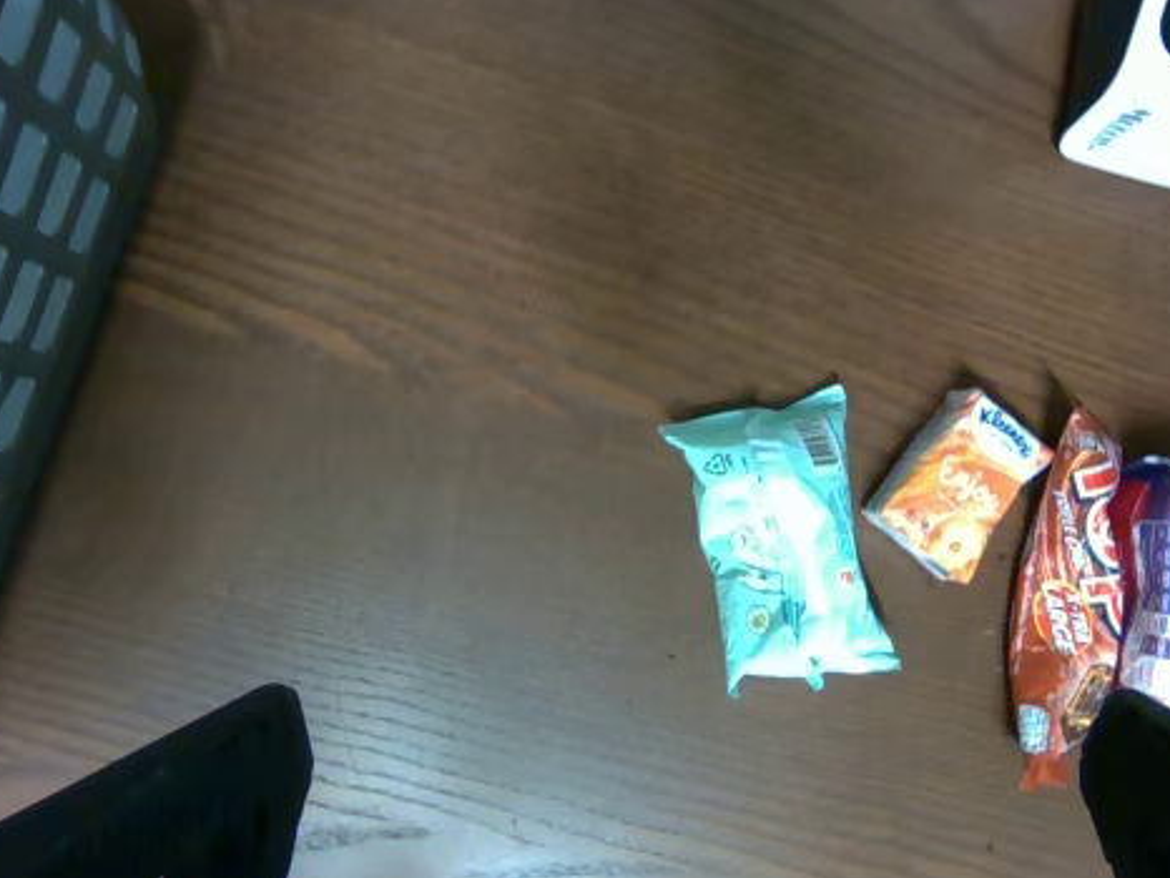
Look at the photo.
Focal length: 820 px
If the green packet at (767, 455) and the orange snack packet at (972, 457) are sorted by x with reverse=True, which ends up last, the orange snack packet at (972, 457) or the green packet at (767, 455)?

The green packet

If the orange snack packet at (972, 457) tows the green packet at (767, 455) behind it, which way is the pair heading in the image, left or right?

Right

